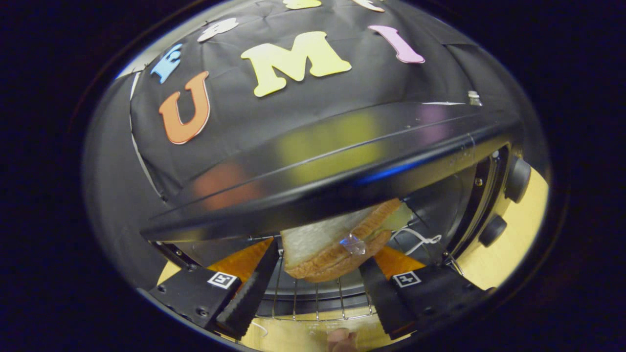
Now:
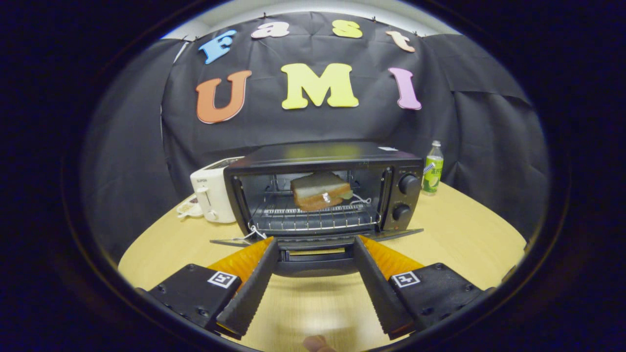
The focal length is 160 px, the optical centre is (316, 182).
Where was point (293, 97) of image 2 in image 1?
[265, 80]
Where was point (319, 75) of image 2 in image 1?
[289, 48]
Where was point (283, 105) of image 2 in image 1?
[257, 93]
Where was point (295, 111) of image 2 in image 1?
[274, 95]
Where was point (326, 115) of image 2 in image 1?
[315, 89]
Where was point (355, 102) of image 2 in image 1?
[346, 66]
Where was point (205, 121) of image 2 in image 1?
[178, 143]
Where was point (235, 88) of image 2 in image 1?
[196, 94]
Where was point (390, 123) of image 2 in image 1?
[399, 81]
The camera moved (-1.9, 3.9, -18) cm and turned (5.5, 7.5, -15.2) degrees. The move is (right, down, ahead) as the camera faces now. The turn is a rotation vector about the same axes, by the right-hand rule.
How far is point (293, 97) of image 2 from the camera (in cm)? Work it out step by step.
Same point in image 1: (265, 80)
Lens distortion: too large to triangulate
Estimated depth ≈ 61.3 cm
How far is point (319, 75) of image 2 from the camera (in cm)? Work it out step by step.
Same point in image 1: (289, 48)
Lens distortion: too large to triangulate
Estimated depth ≈ 60.1 cm
